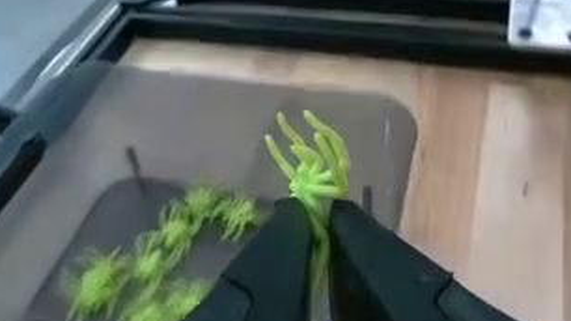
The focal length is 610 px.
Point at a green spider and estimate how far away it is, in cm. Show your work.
Position in the image: (96, 288)
Endpoints: (66, 291), (124, 287)
Apparent size = sqrt((124 - 66)^2 + (291 - 287)^2) = 58 px
Physical size ≈ 3.1 cm
Depth = focal length * physical size / apparent size = 610 * 3.1 / 58 = 32.6 cm
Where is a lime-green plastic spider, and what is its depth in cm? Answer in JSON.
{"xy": [178, 230], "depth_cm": 33.1}
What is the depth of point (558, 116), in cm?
36.3
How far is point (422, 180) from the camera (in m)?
0.343
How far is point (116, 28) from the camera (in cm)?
46.7
